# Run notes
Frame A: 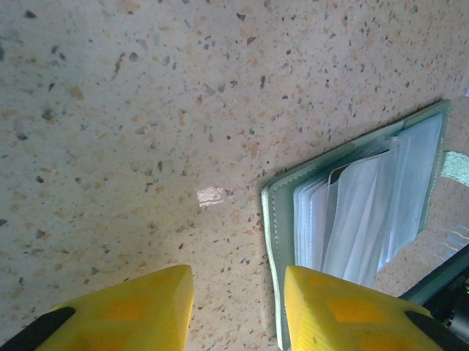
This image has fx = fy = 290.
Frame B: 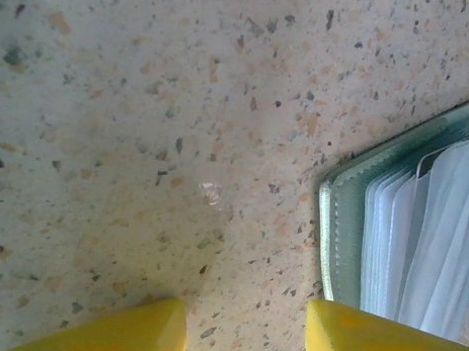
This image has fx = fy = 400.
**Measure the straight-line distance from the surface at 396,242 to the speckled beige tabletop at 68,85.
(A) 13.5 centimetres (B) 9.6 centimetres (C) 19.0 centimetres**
B

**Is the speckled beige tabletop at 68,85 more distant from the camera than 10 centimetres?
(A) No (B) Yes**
A

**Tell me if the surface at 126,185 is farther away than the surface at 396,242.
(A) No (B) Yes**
A

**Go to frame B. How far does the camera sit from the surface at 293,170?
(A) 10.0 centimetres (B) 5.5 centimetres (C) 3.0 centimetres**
A

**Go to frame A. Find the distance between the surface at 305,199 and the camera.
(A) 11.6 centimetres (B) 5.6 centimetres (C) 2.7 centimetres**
A

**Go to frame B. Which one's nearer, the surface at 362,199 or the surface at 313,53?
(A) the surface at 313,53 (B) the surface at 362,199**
A

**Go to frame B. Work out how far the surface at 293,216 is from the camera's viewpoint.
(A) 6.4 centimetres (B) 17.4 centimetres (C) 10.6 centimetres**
C

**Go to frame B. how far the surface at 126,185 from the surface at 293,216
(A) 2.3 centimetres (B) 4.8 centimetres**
B

